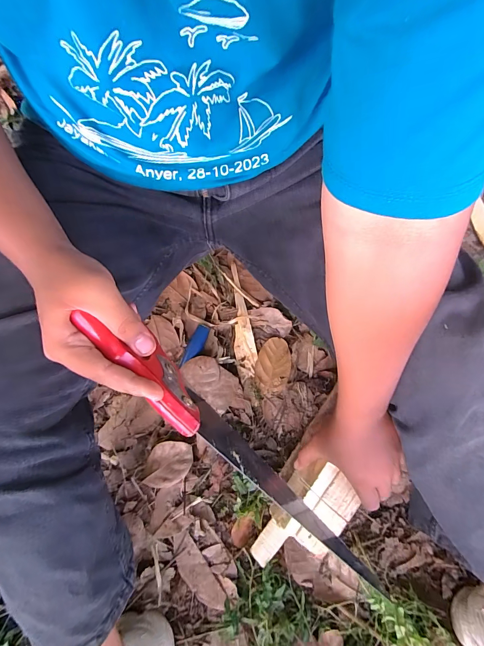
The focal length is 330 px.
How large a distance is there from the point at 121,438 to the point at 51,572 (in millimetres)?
212

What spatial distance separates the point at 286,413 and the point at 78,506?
0.33 m

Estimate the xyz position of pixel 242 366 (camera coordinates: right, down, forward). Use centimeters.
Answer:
(0.0, 7.6, 58.3)

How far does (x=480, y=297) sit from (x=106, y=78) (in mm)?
341

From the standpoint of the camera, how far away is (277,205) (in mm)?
355

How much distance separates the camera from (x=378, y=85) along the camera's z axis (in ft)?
0.50

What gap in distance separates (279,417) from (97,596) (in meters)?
0.34

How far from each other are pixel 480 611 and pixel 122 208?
2.274 feet

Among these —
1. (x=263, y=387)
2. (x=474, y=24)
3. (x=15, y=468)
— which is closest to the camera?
(x=474, y=24)

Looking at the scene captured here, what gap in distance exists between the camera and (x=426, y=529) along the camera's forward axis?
0.51 m

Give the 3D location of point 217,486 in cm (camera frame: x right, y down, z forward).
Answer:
(-4.0, 26.6, 54.3)

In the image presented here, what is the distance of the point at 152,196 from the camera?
34.2 centimetres

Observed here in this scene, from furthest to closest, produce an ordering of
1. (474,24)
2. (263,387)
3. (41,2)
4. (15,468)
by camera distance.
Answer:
(263,387)
(15,468)
(41,2)
(474,24)

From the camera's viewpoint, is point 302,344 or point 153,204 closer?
point 153,204

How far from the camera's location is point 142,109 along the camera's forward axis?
22.3 cm

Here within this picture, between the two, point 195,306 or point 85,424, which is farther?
point 195,306

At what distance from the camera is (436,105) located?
0.15 m

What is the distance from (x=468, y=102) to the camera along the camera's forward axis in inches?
5.71

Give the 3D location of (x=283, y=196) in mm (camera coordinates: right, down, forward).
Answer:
(44, -133, 351)

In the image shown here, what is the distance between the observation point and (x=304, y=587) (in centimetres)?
50.4

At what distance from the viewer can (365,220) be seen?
21.1cm

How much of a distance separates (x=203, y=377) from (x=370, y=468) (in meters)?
0.28
